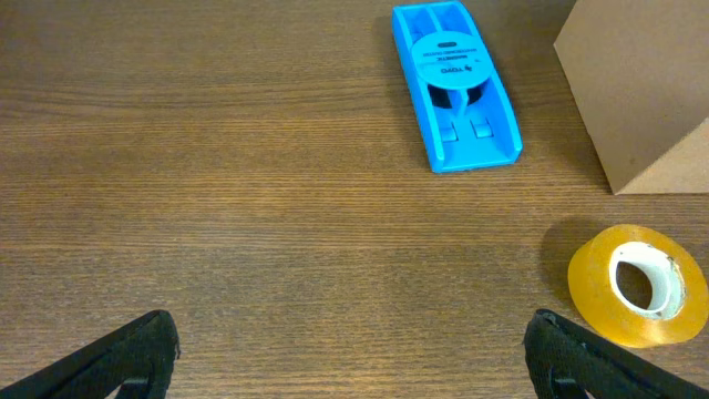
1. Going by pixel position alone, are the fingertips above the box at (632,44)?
nope
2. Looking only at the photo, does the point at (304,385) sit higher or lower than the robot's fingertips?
lower
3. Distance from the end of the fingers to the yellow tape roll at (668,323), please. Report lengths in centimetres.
15.6 centimeters
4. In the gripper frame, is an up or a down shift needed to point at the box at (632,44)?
up
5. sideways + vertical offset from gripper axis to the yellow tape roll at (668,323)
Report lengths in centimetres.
14.1 centimeters to the right / 4.7 centimeters down
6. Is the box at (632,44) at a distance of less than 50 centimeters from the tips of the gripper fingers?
yep
